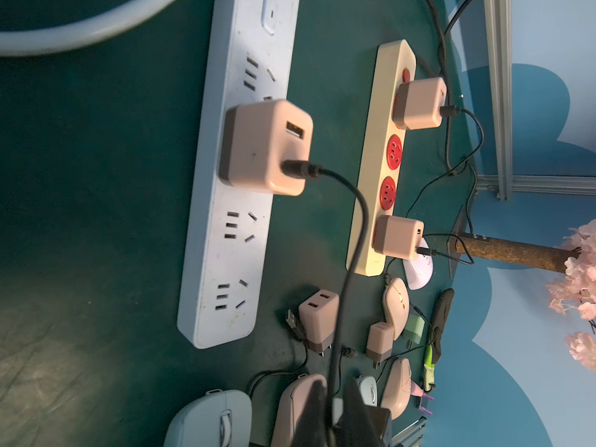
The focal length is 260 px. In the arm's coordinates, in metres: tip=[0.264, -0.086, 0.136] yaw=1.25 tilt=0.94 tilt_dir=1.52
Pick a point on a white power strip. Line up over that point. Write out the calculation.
White power strip: pixel (256, 3)
Going straight down, the gripper lands at: (200, 301)
Error right in the picture ≈ 0.050 m
Error up in the picture ≈ 0.155 m
Picture right, in the arm's axes = (cos(yaw), sin(yaw)) = (cos(1.25), sin(1.25)) = (0.315, 0.949)
Picture up, in the arm's axes = (-sin(yaw), cos(yaw)) = (-0.949, 0.315)
Move = error right × picture right + error up × picture up = 0.050 × (0.315, 0.949) + 0.155 × (-0.949, 0.315) = (-0.131, 0.096) m
Target = tip + move = (0.264, -0.086) + (-0.131, 0.096) = (0.133, 0.010) m
Distance to move = √((-0.131)² + 0.096²) = 0.162 m
Lined up before moving (within 0.02 m)? 0.162 ≥ 0.02, so no
